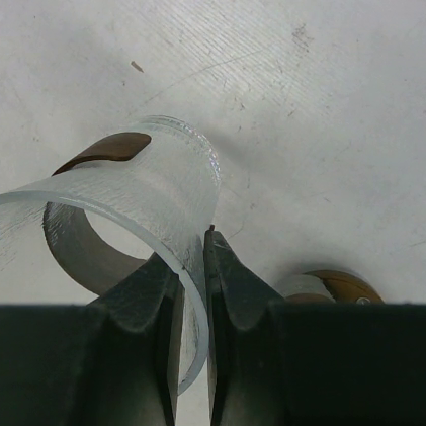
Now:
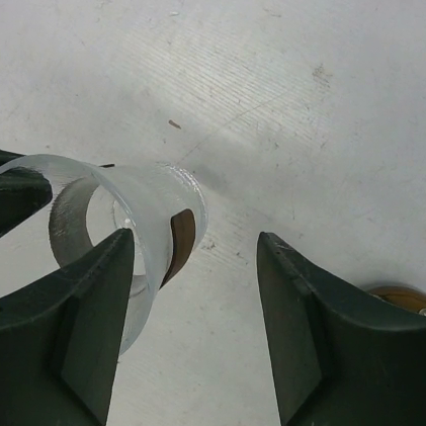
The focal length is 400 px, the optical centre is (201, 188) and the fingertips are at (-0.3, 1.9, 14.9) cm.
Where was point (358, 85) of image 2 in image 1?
[339, 54]
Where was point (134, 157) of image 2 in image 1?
[89, 96]
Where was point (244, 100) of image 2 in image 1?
[215, 51]
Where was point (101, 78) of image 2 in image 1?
[63, 2]
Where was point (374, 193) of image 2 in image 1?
[336, 173]
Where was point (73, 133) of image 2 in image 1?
[26, 59]
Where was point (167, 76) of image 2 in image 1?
[136, 11]
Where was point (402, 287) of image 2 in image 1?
[345, 273]
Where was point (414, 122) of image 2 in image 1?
[389, 104]
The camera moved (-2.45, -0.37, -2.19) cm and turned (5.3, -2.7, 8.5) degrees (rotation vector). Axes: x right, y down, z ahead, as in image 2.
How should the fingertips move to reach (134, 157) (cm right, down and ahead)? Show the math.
Same point in image 1: (89, 96)
Lens distortion: small
Without the rotation = (89, 96) rotated by (-5.3, 2.7, -8.5) degrees = (101, 151)
Parallax in x = 101 - 134 = -33 px
Pixels from centre = 101 - 201 = -100 px
Depth = (focal length × move right - pixels from centre × move ahead) / parallax = (400 × (-2.45) - (-100) × (-2.19)) / (-33) = (-980 - 219) / (-33) = -1199 / (-33) = 36.3 cm
Right of the camera = (x - centre x) × depth / focal length = (134 - 201) × 36.3 / 400 = -6.1 cm
Down from the camera = (y - centre y) × depth / focal length = (157 - 188) × 36.3 / 400 = -2.8 cm
From the fingertips = (right, down, depth) - fingertips = (-6.1, -2.8, 36.3) - (-0.3, 1.9, 14.9) = (-5.8, -4.7, 21.4) cm
Between the fingers? no
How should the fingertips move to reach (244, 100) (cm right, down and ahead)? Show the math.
Same point in image 1: (215, 51)
Lens distortion: small
Without the rotation = (215, 51) rotated by (-5.3, 2.7, -8.5) degrees = (216, 89)
Parallax in x = 216 - 244 = -28 px
Pixels from centre = 216 - 201 = 15 px
Depth = (focal length × move right - pixels from centre × move ahead) / parallax = (400 × (-2.45) - 15 × (-2.19)) / (-28) = (-980 - (-32.85)) / (-28) = -947.15 / (-28) = 33.8 cm
Right of the camera = (x - centre x) × depth / focal length = (244 - 201) × 33.8 / 400 = 3.6 cm
Down from the camera = (y - centre y) × depth / focal length = (100 - 188) × 33.8 / 400 = -7.4 cm
From the fingertips = (right, down, depth) - fingertips = (3.6, -7.4, 33.8) - (-0.3, 1.9, 14.9) = (3.9, -9.3, 18.9) cm
Between the fingers? no
